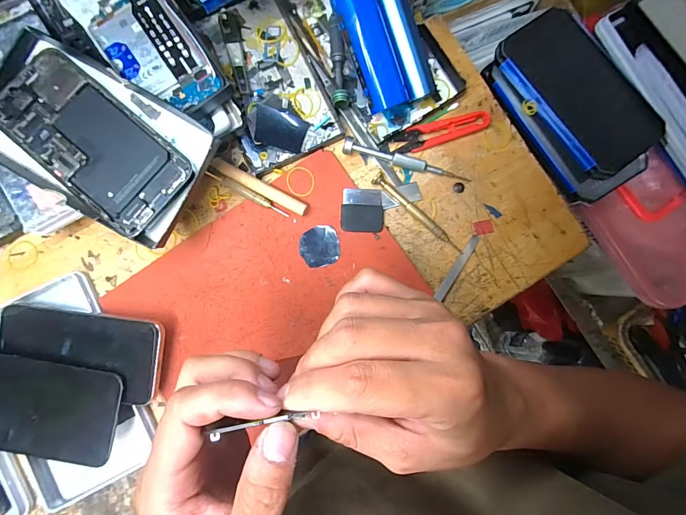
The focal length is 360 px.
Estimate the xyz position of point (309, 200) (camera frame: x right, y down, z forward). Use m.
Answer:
(-0.032, -0.054, 0.344)

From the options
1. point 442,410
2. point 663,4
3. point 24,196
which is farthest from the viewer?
point 663,4

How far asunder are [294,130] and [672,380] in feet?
1.76

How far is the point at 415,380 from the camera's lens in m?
0.16

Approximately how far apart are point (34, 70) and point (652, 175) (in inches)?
23.15

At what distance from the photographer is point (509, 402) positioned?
7.98 inches

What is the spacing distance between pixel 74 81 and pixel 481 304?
15.62 inches

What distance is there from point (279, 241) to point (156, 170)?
11.7cm

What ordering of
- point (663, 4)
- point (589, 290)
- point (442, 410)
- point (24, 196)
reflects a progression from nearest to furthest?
point (442, 410)
point (24, 196)
point (663, 4)
point (589, 290)

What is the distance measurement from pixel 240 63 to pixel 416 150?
0.19m

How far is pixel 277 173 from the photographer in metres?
0.34

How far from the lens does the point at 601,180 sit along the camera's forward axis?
36.0 centimetres

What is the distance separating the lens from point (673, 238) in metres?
0.40

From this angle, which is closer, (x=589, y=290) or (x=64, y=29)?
(x=64, y=29)

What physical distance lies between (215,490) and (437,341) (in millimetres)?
136

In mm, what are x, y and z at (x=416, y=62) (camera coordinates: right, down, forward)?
(68, -179, 331)

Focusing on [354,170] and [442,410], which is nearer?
[442,410]

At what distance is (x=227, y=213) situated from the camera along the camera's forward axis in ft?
1.12

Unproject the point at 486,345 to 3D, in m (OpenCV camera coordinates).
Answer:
(0.367, 0.225, 0.918)

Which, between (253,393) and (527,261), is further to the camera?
(527,261)

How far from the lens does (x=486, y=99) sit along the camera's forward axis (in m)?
0.36

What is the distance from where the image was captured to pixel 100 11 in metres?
0.30

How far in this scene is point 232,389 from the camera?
16.5cm
